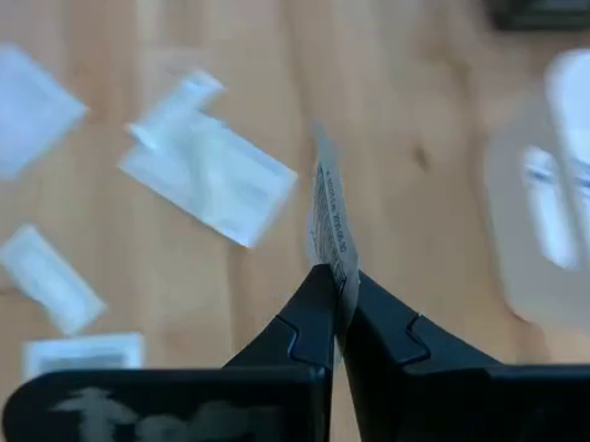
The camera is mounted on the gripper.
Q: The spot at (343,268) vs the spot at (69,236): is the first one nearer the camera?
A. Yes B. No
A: A. Yes
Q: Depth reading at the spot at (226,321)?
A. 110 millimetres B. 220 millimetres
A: B. 220 millimetres
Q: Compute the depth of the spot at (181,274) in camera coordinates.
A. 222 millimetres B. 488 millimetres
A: A. 222 millimetres
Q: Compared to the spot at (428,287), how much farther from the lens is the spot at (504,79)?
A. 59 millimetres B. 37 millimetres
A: B. 37 millimetres
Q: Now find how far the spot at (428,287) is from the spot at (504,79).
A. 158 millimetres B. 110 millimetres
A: A. 158 millimetres
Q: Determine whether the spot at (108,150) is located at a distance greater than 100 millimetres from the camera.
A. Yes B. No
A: A. Yes
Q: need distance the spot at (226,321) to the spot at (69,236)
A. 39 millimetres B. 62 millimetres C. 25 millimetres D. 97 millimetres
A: D. 97 millimetres
